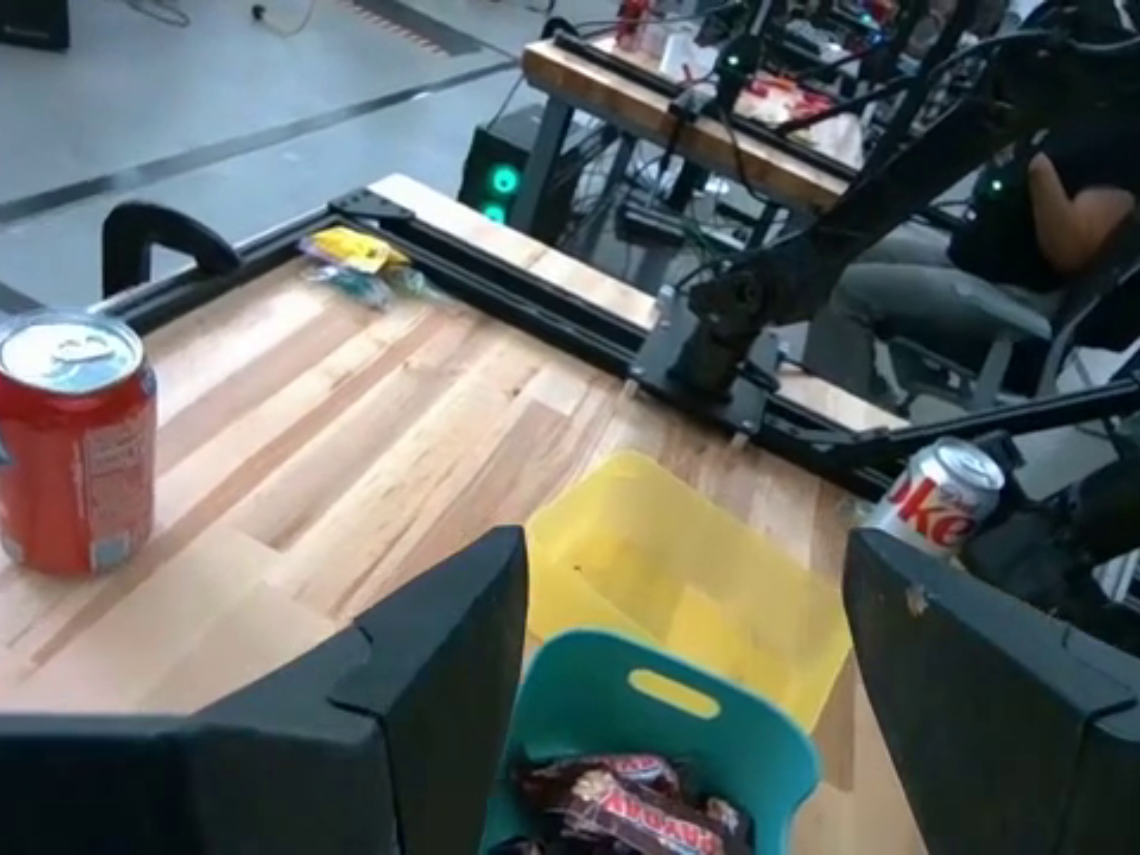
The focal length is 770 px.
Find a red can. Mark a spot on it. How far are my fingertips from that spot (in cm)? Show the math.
Where the fingertips would meet: pixel (696, 568), depth ~ 11.0 cm
Red can: pixel (70, 445), depth ~ 32.4 cm
Ahead = object depth - fingertip depth = 32.4 - 11.0 = 21.4 cm
Right of the fingertips ~ -24.6 cm
Down from the fingertips ~ -1.4 cm
Total distance = sqrt(ahead**2 + right**2 + down**2) = sqrt(21.4**2 + (-24.6)**2 + (-1.4)**2) = 32.6 cm
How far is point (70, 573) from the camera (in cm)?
37.4
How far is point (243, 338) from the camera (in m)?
0.561
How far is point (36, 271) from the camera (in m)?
1.847
